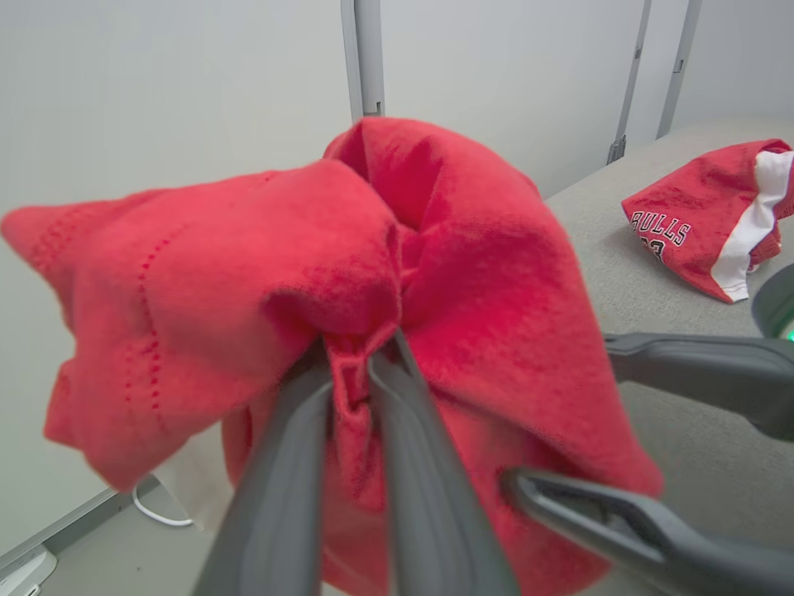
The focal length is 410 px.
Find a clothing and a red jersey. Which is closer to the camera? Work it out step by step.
Clothing: pixel (231, 290), depth ≈ 6.9 cm
Red jersey: pixel (719, 206), depth ≈ 39.0 cm
Compare the depths: 6.9 < 39.0
Closer: clothing
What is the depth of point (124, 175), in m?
0.47
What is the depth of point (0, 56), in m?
0.36
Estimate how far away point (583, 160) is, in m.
1.28
